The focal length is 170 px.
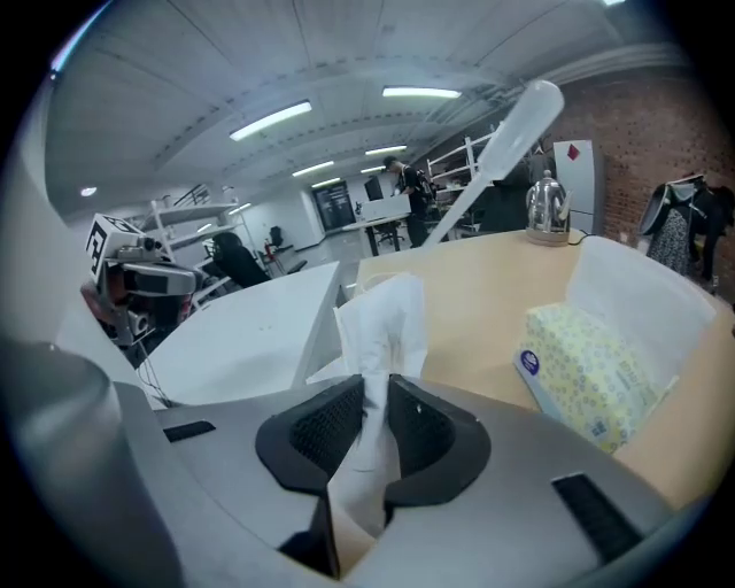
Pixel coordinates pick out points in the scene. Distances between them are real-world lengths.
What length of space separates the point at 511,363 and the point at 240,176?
5.816 meters

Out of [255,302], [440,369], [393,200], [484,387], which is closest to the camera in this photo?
[484,387]

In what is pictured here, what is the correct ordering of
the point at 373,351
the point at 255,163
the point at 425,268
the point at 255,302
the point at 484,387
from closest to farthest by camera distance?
1. the point at 373,351
2. the point at 484,387
3. the point at 425,268
4. the point at 255,302
5. the point at 255,163

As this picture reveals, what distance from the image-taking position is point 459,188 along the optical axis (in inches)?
134.26

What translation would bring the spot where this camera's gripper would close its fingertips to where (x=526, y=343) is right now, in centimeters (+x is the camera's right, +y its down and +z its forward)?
(15.3, -0.3, 2.6)

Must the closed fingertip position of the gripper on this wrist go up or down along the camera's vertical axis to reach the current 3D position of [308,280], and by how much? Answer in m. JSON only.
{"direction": "up", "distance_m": 0.091}

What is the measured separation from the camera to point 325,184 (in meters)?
5.175

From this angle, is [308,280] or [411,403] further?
[308,280]

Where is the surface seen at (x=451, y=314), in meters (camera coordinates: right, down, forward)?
(0.123, 0.036, 0.265)

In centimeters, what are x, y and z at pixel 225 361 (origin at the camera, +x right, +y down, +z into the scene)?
(-30.0, 13.9, 26.8)

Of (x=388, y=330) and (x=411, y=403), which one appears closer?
(x=411, y=403)

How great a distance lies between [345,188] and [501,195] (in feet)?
18.395

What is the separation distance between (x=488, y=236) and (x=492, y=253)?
8.42 inches

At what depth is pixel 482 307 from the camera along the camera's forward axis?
259 millimetres

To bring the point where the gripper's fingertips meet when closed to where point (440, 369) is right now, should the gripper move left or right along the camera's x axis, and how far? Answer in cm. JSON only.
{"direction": "right", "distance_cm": 8.2}

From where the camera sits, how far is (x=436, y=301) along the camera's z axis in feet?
1.000

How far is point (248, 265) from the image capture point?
1.072 m

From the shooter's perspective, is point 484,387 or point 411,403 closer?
point 411,403

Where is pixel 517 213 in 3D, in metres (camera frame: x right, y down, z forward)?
(0.822, -0.460, 0.789)

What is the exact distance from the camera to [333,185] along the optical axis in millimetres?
5265

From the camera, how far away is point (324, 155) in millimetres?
4228

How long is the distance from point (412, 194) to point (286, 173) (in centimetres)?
465.5

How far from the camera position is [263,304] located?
481mm

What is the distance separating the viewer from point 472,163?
2676 mm

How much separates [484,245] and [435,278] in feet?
0.917

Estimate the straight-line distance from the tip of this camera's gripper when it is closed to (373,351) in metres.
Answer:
0.016

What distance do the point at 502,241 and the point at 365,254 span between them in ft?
11.014
